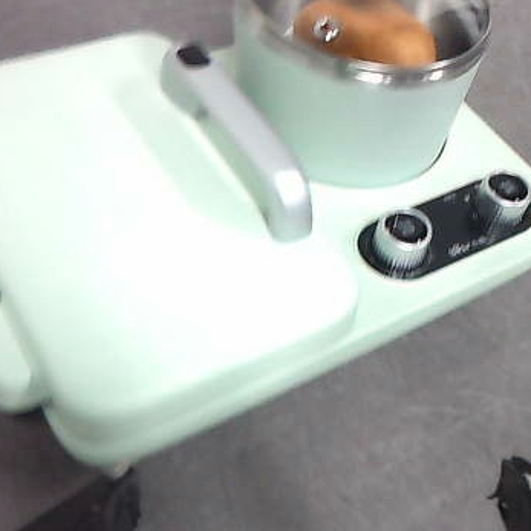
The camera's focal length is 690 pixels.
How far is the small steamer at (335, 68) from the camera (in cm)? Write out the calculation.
True size ≈ 14.2 cm
Endpoints: (236, 68), (475, 68)
Size in pixels = 475 − 236 = 239 px
Depth = focal length × true size / size in pixels = 690 × 14.2 / 239 = 41.0 cm
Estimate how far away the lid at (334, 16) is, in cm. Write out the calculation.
True size ≈ 15.3 cm
Endpoints: (244, 16), (488, 16)
Size in pixels = 488 − 244 = 244 px
Depth = focal length × true size / size in pixels = 690 × 15.3 / 244 = 43.3 cm
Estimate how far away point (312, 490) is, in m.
0.393
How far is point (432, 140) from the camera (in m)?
0.445
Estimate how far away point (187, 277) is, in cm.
35.2
